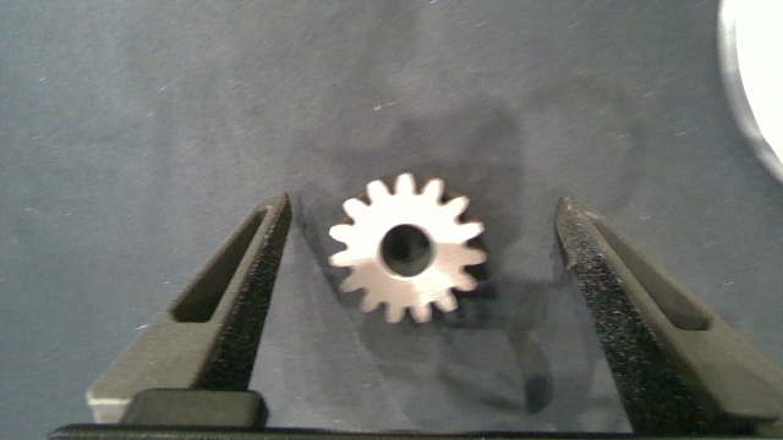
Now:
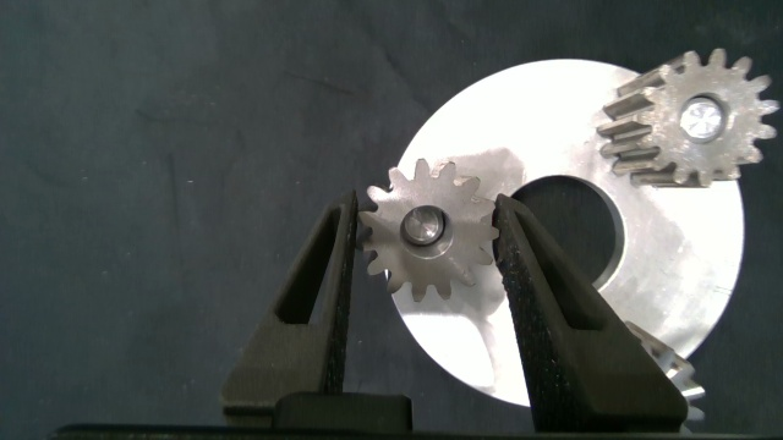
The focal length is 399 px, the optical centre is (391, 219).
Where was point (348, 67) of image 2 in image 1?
out of view
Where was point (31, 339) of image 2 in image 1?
out of view
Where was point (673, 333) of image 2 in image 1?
out of view
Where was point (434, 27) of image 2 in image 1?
out of view
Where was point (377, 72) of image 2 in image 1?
out of view
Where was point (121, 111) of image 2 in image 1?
out of view
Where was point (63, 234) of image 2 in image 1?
out of view
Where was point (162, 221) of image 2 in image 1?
out of view
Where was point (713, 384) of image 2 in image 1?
out of view
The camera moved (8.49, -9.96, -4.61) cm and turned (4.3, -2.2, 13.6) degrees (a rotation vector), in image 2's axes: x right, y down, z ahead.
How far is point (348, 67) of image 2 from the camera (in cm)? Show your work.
In image 1: out of view, so can't triangulate
Depth: about 16.0 cm
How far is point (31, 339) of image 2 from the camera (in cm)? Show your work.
In image 1: out of view, so can't triangulate
Depth: about 17.9 cm
